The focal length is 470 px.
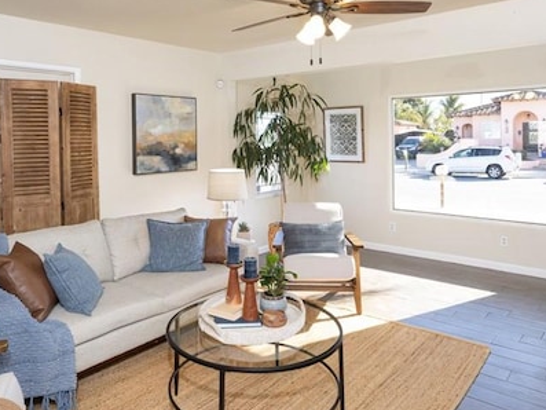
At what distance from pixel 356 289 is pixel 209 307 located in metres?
1.71

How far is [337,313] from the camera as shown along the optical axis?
4.28m

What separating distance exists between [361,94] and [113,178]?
3686 millimetres

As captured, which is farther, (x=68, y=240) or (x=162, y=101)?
(x=162, y=101)

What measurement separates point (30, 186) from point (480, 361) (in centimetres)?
367

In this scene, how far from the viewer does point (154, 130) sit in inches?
200

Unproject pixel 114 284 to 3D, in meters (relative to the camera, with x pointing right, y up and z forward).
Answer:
(-1.22, -0.61, 3.55)

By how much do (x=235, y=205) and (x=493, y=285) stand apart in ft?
9.89

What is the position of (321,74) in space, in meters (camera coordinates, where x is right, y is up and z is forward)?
(0.70, 1.91, 6.90)

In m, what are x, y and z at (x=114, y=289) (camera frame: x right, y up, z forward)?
(-1.17, -0.62, 3.41)

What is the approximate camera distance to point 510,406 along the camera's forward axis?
2811mm

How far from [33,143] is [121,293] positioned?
1509 mm

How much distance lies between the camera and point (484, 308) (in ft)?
14.4

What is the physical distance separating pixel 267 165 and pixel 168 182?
4.37 ft

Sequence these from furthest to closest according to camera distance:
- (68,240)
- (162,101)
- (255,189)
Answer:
(255,189), (162,101), (68,240)

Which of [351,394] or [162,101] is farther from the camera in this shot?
[162,101]

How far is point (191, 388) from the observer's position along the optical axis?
2.93m

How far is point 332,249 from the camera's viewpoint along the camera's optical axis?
4.76m

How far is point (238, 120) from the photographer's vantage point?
236 inches

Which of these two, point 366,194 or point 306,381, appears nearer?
point 306,381

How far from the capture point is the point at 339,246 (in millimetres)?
4777

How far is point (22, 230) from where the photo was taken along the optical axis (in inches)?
147

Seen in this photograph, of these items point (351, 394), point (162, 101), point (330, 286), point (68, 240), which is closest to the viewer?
point (351, 394)
